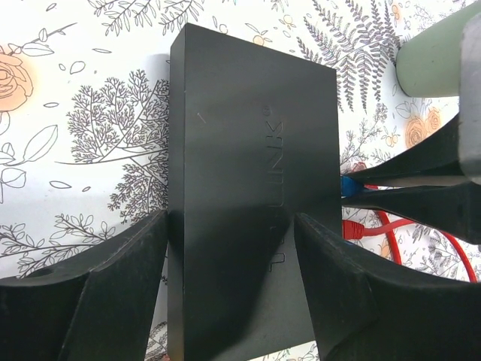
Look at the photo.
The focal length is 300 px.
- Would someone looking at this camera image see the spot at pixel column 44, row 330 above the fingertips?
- No.
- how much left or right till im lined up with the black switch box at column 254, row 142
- Seen from the wrist camera, the black switch box is offset from the fingertips by 0.011 meters to the right.
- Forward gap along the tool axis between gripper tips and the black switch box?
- Depth-wise, along the approach, the black switch box lies in front of the fingers by 0.027 meters.
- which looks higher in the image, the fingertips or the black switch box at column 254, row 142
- The black switch box at column 254, row 142 is higher in the image.
